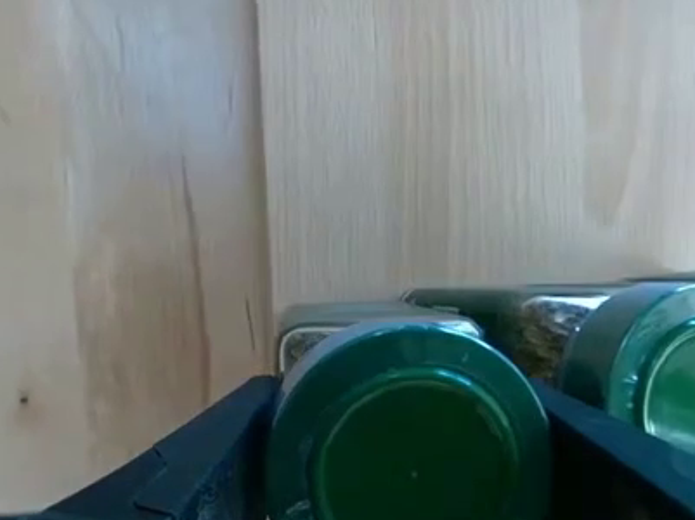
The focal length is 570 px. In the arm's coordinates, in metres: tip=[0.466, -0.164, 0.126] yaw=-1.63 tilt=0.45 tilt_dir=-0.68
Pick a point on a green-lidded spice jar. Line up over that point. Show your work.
Green-lidded spice jar: pixel (406, 444)
Spot straight below the gripper: (397, 399)
Offset right in the picture ≈ -0.008 m
Offset up in the picture ≈ -0.001 m
Picture right, in the arm's axes = (cos(yaw), sin(yaw)) = (cos(-1.63), sin(-1.63)) = (-0.059, -0.998)
Picture up, in the arm's axes = (-sin(yaw), cos(yaw)) = (0.998, -0.059)
Move = offset right × picture right + offset up × picture up = -0.008 × (-0.059, -0.998) + (-0.001) × (0.998, -0.059) = (-0.001, 0.008) m
New position = tip + move = (0.466, -0.164) + (-0.001, 0.008) = (0.465, -0.156) m
Distance to move = √((-0.001)² + 0.008²) = 0.008 m
Already lined up (within 0.02 m)? 0.008 < 0.02, so yes
